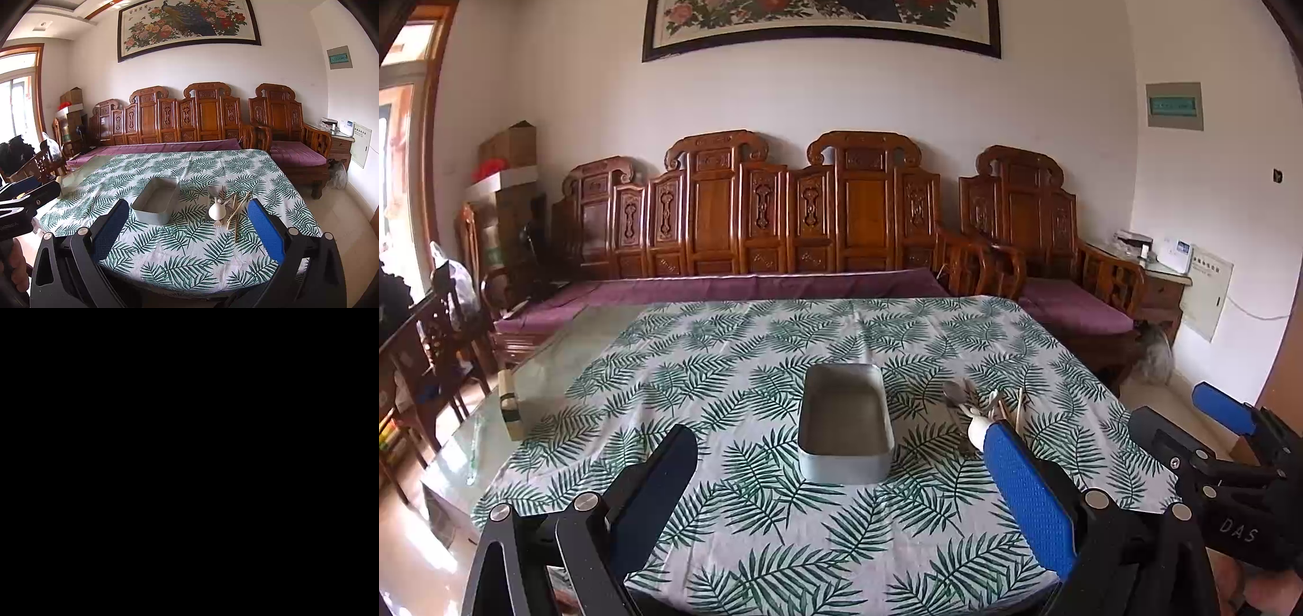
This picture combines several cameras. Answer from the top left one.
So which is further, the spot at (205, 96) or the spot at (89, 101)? The spot at (89, 101) is the farther one.
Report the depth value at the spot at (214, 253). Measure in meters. That's 0.31 metres.
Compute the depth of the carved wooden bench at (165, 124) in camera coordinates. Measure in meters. The camera is 1.61 metres from the carved wooden bench at (165, 124).
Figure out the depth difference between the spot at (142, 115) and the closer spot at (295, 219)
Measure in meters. Looks like 1.30 metres.
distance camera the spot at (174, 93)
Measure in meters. The spot at (174, 93) sits about 1.56 metres away.
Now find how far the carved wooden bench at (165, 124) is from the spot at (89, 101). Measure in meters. That's roughly 1.39 metres.
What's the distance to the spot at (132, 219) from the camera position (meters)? I'd say 0.44 metres.
